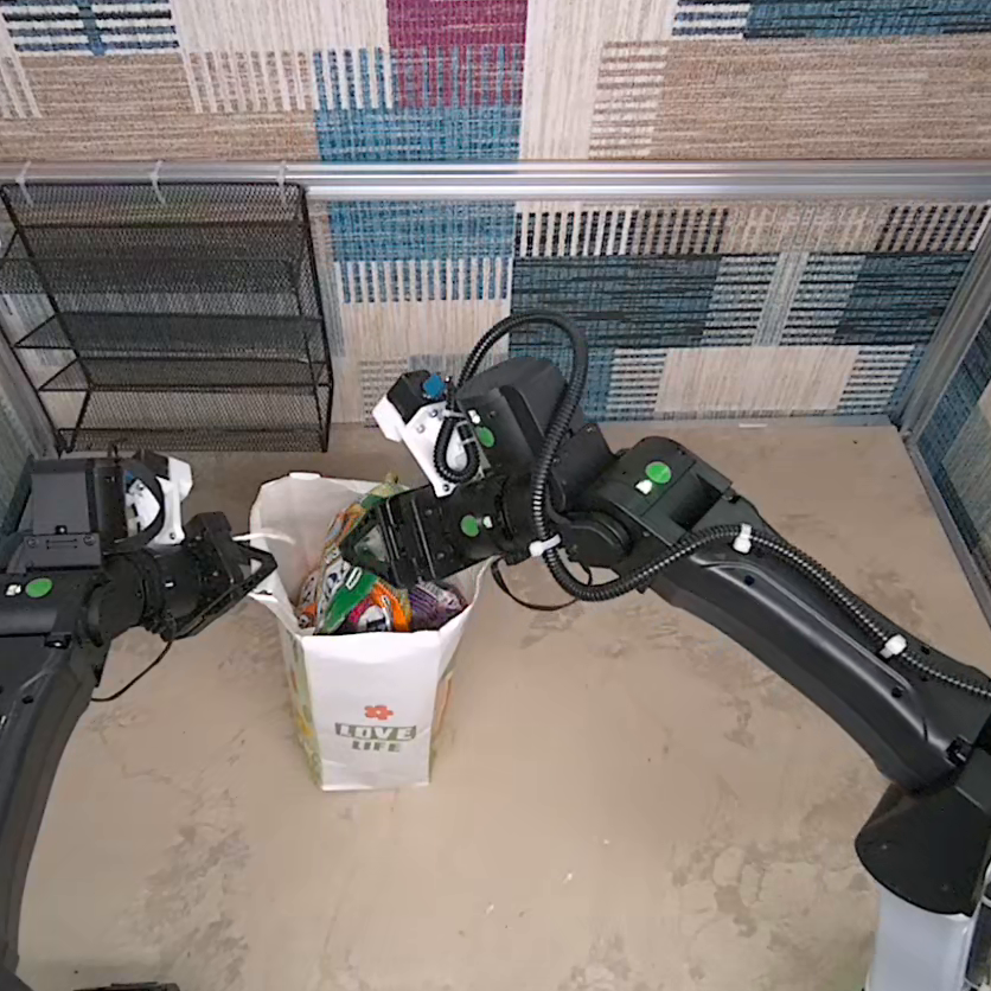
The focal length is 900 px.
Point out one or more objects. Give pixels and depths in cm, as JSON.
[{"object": "black wire shelf rack", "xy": [145, 317], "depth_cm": 112.9}]
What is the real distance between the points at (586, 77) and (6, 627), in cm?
75.6
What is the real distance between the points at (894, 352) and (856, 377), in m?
0.06
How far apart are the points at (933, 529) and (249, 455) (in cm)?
89.8
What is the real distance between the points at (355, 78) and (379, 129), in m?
0.06
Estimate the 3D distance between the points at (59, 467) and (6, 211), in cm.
51.1
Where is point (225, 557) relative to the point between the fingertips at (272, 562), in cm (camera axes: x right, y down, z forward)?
-1.5, -0.9, -10.2
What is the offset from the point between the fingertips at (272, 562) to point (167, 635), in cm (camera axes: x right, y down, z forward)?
-7.1, 5.6, -6.6
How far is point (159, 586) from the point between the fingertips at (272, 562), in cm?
14.5
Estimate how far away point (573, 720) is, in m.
0.96
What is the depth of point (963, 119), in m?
0.96
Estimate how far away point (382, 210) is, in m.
1.03
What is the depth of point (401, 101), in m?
0.93
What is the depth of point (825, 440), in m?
1.24
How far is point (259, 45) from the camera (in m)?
0.87
